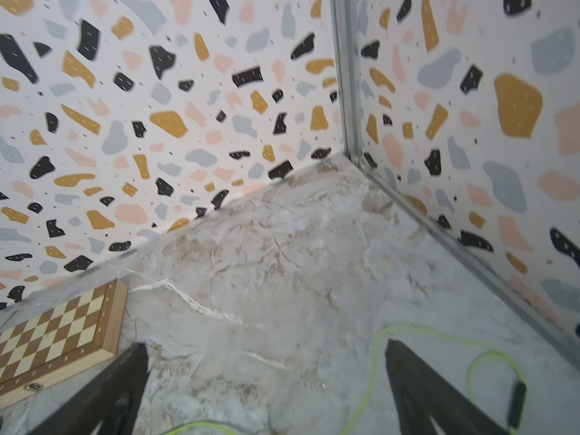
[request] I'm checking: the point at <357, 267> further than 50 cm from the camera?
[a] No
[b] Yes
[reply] [a] No
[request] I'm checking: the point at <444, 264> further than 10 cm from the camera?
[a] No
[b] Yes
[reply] [b] Yes
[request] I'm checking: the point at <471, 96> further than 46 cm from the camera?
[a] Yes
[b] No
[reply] [b] No
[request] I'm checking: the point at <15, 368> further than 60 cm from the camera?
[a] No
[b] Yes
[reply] [a] No
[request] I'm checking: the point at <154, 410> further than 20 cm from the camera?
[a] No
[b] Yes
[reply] [b] Yes
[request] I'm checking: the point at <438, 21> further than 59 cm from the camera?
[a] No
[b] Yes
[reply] [a] No
